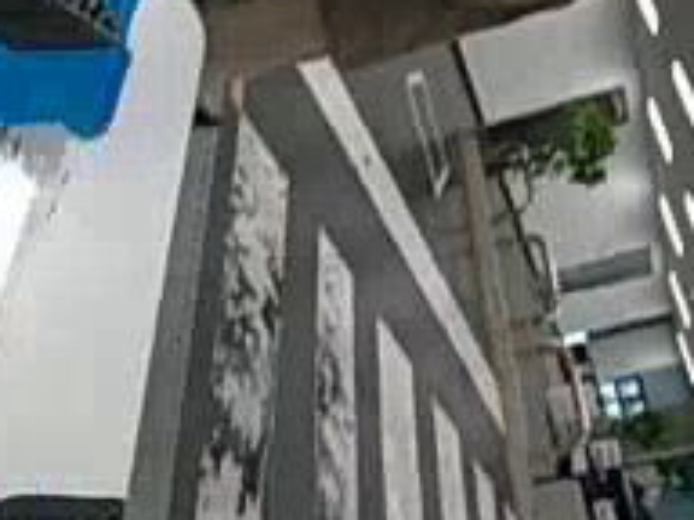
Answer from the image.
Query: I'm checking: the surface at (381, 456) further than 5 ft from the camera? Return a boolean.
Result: true
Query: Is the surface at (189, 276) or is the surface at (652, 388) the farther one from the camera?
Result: the surface at (652, 388)
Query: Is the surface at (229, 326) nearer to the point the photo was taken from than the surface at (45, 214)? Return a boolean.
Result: false
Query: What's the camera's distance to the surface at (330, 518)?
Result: approx. 9.4 ft
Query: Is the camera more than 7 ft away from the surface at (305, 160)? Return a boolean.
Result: true
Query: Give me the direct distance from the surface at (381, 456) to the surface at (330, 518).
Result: approx. 2.4 ft
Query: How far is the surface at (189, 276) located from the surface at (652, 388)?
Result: approx. 33.2 ft
